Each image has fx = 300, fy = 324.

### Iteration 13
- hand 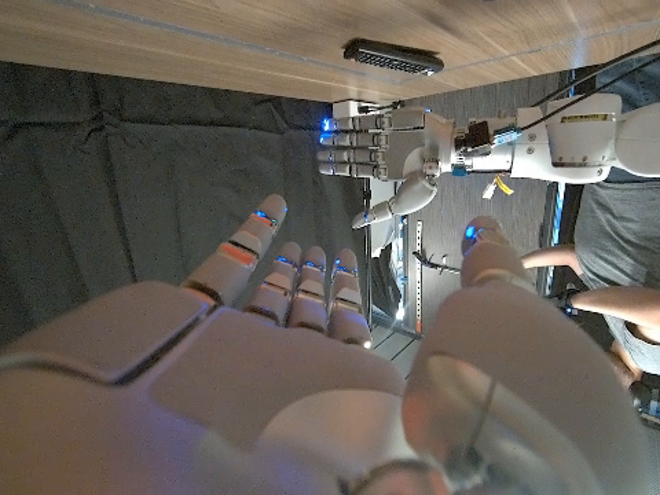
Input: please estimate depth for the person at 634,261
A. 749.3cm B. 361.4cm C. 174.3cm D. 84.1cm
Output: D
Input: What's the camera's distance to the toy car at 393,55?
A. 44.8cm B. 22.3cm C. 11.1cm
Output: A
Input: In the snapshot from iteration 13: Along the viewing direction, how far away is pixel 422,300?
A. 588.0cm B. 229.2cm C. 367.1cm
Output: B

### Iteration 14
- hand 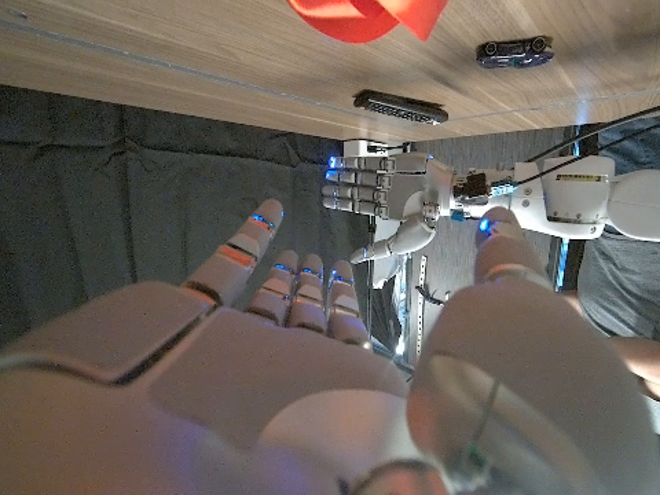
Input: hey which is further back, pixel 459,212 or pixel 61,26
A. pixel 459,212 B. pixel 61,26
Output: A
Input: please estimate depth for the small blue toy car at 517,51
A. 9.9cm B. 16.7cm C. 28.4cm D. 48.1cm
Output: C
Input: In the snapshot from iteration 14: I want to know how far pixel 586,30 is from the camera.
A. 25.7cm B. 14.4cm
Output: A
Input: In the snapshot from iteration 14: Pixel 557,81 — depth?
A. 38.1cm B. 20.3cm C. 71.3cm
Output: A
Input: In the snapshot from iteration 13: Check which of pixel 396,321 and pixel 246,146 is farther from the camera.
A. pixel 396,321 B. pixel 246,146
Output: A
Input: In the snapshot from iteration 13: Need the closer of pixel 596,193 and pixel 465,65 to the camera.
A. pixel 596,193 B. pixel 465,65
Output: B
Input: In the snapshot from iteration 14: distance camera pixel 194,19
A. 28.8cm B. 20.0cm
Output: A
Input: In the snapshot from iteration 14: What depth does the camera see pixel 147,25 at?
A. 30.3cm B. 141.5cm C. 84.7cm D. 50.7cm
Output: A
